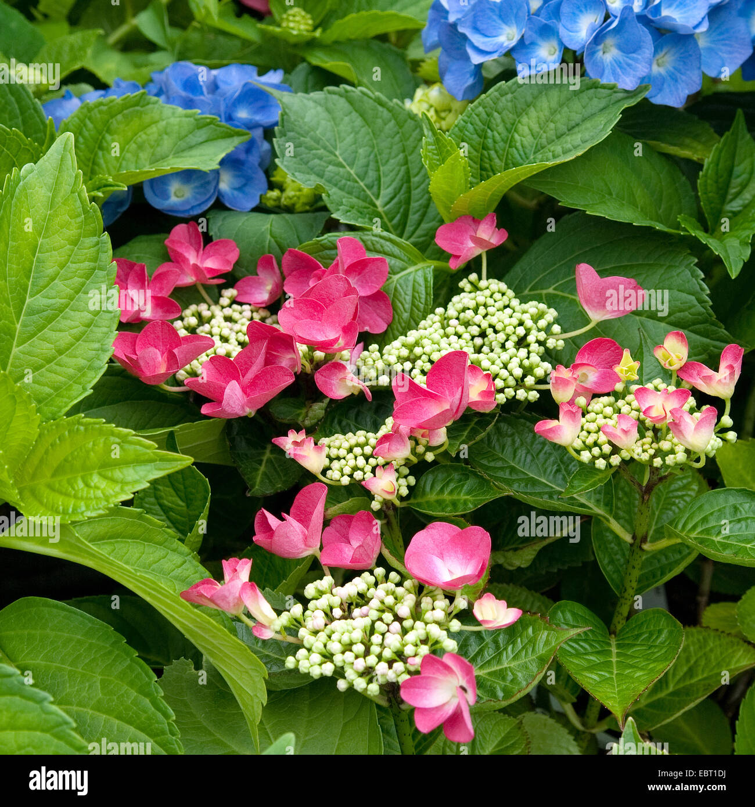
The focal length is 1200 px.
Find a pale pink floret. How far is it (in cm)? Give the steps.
Location: (157, 351)
Opposite edges: (113, 355), (214, 345)
Apparent span = sqrt((214 - 113)^2 + (355 - 345)^2) = 101 px
True span: about 4.6 cm
Distance = focal length * true span / apparent span = 1200 * 4.6 / 101 = 54.7 cm
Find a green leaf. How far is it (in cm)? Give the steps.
Location: (626, 263)
Opposite edges: (528, 250), (730, 337)
Apparent span = sqrt((730 - 528)^2 + (337 - 250)^2) = 220 px
True span: about 10.9 cm
Distance = focal length * true span / apparent span = 1200 * 10.9 / 220 = 59.5 cm
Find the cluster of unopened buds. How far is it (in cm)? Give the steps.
Location: (372, 608)
Opposite edges: (229, 560), (474, 672)
Apparent span = sqrt((474 - 229)^2 + (672 - 560)^2) = 269 px
True span: about 10.7 cm
Distance = focal length * true span / apparent span = 1200 * 10.7 / 269 = 47.7 cm
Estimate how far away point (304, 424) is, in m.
0.565
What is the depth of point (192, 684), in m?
0.523
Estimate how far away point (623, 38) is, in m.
0.589
